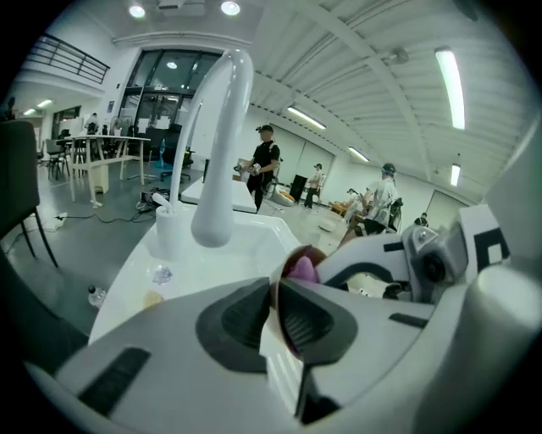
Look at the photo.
The faucet at pixel (215, 161) is at a depth of 0.06 m.
Straight-line distance, the spot at pixel (240, 185) to the spot at pixel (301, 180): 3.21 m.
The distance between the lens and the spot at pixel (240, 185) is 1.08 m.
The direct distance between the faucet at pixel (215, 161) and the spot at pixel (312, 114) works out to 3.99 m.
The spot at pixel (169, 155) appears at a camera distance of 1.85 m.
The camera sees the spot at pixel (323, 112) at a depth of 2.49 m.
In the real scene, the spot at pixel (231, 268) and the spot at pixel (169, 155) are separated by 2.56 m, point to point.
